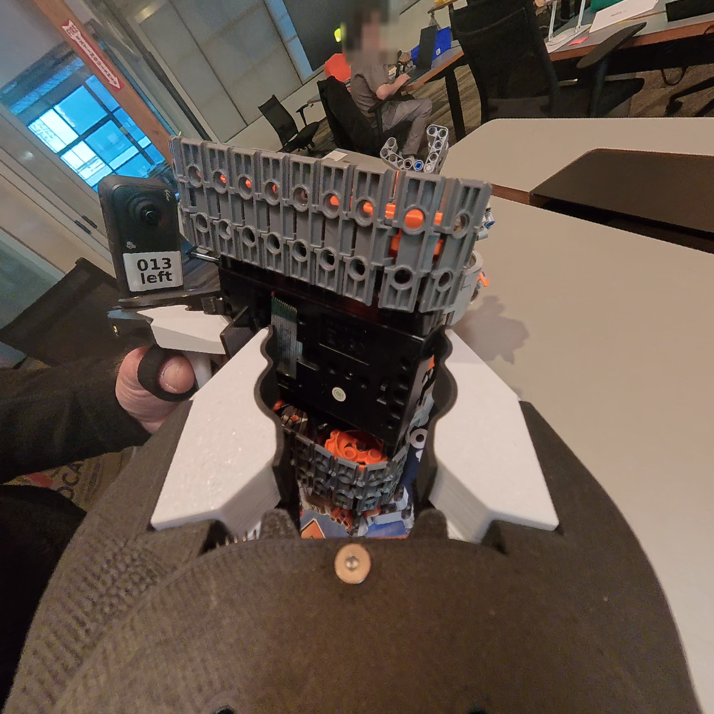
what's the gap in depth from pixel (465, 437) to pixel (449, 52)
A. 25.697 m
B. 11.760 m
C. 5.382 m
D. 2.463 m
D
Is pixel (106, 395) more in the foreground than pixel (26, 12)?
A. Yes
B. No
A
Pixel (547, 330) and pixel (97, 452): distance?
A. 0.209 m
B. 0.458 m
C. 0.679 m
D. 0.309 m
B
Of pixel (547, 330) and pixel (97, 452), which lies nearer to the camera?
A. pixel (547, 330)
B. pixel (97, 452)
A
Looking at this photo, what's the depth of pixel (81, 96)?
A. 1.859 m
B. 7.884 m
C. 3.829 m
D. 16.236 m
C
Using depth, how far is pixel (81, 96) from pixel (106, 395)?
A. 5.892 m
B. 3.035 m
A
